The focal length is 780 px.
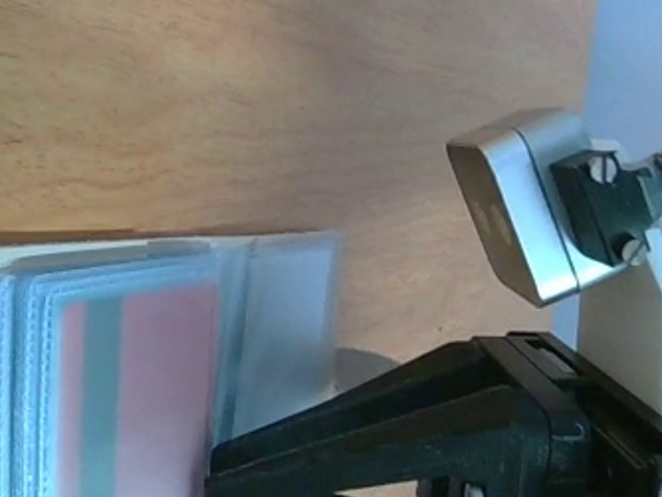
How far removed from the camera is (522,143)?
0.574 feet

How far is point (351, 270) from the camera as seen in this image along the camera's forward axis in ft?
0.934

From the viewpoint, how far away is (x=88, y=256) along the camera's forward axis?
0.155m

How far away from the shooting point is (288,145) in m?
0.231

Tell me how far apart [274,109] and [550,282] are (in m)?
0.090

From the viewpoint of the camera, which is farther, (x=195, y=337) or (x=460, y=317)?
(x=460, y=317)

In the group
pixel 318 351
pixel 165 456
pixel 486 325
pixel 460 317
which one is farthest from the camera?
pixel 486 325

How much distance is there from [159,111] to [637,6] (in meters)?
0.599

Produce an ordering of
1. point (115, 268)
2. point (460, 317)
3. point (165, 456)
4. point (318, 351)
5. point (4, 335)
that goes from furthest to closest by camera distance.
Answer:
point (460, 317)
point (318, 351)
point (165, 456)
point (115, 268)
point (4, 335)

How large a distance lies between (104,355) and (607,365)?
123 millimetres

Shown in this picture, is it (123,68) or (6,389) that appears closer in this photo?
(6,389)

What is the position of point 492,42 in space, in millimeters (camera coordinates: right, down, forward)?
(80, -103, 405)

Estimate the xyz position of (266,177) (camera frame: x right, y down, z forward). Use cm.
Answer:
(-1.9, -2.0, 22.3)

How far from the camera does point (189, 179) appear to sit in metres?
0.189

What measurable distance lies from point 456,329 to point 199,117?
259 millimetres

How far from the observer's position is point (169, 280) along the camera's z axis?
0.174 metres

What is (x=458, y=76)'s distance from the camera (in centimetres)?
36.4

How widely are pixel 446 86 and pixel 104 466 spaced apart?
0.246 m

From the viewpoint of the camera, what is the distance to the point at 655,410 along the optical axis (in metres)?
0.176

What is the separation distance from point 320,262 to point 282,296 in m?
0.024

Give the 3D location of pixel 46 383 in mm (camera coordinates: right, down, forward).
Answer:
(-54, 26, 142)

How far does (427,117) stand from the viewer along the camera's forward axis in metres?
0.333

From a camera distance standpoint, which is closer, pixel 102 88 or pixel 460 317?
pixel 102 88
